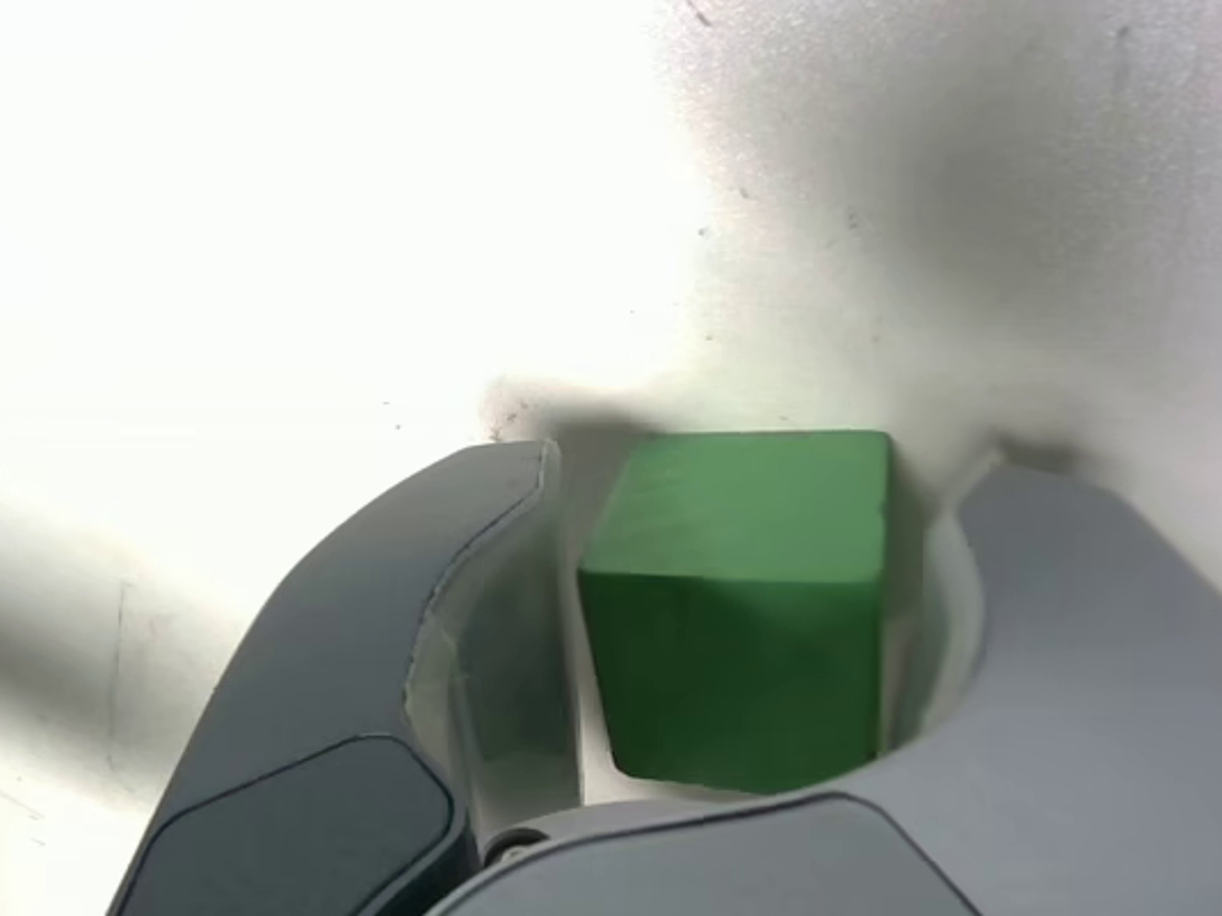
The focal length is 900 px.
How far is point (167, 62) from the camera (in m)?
0.141
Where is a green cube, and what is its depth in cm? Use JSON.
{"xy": [745, 608], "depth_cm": 11.5}
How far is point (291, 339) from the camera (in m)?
0.163
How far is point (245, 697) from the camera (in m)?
0.081
